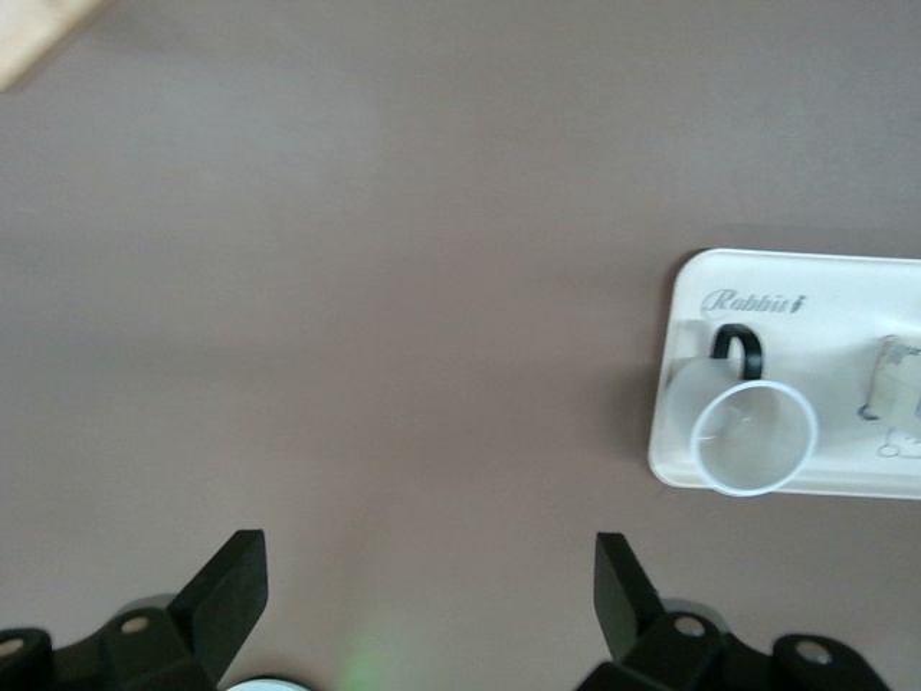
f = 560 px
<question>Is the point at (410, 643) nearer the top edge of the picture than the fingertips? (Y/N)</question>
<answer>N.</answer>
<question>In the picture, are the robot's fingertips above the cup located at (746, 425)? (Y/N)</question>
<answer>N.</answer>
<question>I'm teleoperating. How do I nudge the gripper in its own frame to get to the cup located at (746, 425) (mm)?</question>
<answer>In the end effector's own frame, reaching the cup located at (746, 425) takes a move of 267 millimetres to the right, 35 millimetres down and 343 millimetres forward.</answer>
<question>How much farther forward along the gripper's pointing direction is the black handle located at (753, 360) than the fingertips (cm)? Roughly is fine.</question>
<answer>About 26 centimetres.</answer>
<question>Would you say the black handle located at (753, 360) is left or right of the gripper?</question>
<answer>Right, as far as I can tell.</answer>
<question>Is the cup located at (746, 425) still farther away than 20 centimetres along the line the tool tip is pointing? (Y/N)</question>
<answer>Y</answer>
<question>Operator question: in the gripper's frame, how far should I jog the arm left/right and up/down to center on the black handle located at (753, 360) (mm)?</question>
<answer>The gripper should go 227 millimetres to the right and 33 millimetres up.</answer>
